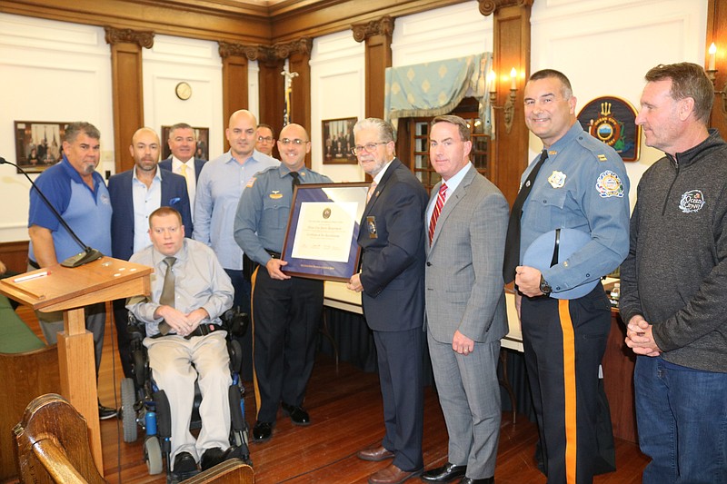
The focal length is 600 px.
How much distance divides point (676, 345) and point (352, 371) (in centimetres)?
334

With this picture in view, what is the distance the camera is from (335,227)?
350 cm

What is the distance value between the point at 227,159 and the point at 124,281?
2.20 metres

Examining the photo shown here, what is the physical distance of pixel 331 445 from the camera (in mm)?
3658

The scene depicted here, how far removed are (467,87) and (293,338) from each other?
4510 millimetres

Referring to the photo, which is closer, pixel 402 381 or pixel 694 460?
pixel 694 460

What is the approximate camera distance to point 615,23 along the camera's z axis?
600cm

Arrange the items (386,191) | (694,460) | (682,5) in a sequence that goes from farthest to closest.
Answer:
1. (682,5)
2. (386,191)
3. (694,460)

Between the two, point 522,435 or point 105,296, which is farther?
point 522,435

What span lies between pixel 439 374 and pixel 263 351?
1.32 metres

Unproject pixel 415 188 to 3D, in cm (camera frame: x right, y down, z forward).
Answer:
(27, -27, 307)

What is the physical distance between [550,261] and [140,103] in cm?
785

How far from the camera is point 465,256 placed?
2.81 meters

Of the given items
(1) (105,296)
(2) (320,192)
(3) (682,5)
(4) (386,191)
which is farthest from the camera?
(3) (682,5)

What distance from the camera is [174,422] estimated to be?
3.13m

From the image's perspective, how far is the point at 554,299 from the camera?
2.50 metres

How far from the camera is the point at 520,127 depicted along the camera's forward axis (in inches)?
270

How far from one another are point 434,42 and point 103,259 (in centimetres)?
588

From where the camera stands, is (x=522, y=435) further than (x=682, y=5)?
No

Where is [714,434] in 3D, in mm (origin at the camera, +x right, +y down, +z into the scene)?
(1195, 655, 2037)

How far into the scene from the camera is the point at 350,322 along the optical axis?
5.25 meters

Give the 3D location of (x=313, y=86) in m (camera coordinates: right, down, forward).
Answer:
(-0.81, -2.49, 9.59)

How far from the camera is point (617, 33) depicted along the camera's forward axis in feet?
19.7
